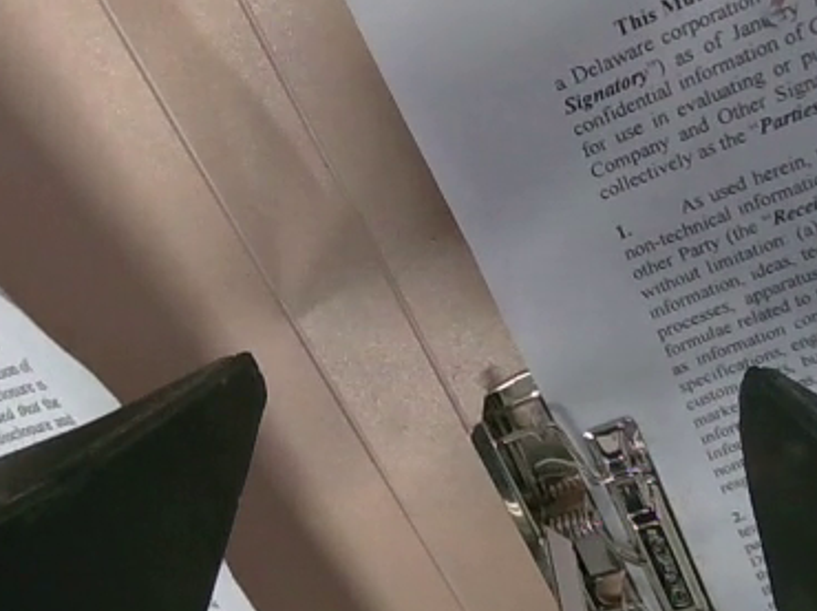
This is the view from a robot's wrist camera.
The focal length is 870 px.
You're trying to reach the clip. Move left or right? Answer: right
